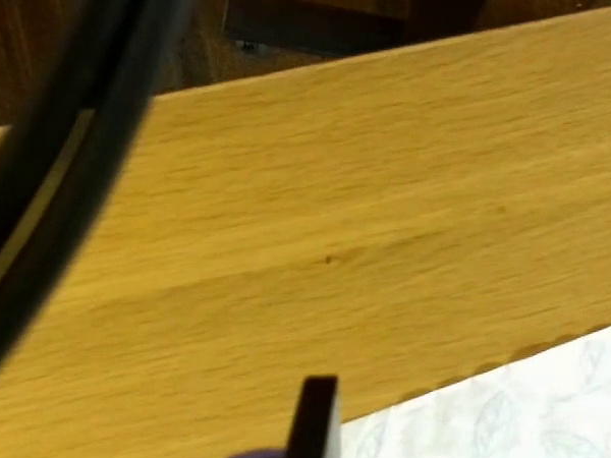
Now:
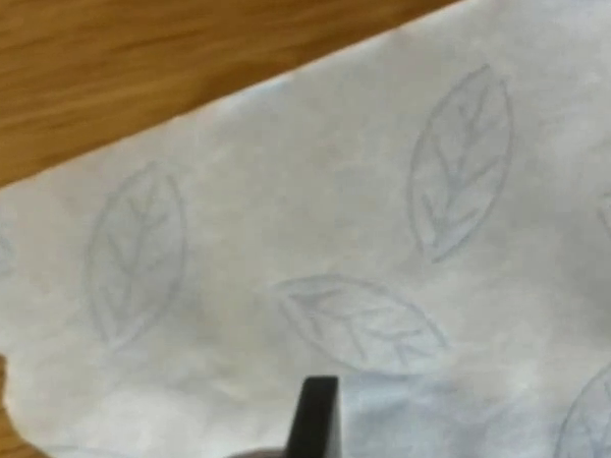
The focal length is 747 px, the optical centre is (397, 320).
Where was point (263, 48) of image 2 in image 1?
[416, 383]
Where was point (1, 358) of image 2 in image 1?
out of view
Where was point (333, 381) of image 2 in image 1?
on the gripper
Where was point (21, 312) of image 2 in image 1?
out of view
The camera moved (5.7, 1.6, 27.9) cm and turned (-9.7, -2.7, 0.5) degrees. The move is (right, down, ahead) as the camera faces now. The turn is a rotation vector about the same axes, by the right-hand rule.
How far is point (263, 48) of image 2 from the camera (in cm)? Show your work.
Same point in image 1: (416, 383)
Lens distortion: small
Corrected for the turn = (416, 383) rotated by (9.7, 2.7, -0.5) degrees = (451, 256)
Disparity in y = 256 − 48 = 208 px
Pixels from centre = 256 − 320 = -64 px
Depth = (focal length × move down − pixels from centre × move ahead) ÷ disparity = (747 × 1.6 − (-64) × 27.9) ÷ 208 = (1195.2 − (-1785.6)) ÷ 208 = 2980.8 ÷ 208 = 14.3 cm
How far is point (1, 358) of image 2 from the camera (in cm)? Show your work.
Same point in image 1: out of view, so can't triangulate
Depth ≈ 16.2 cm
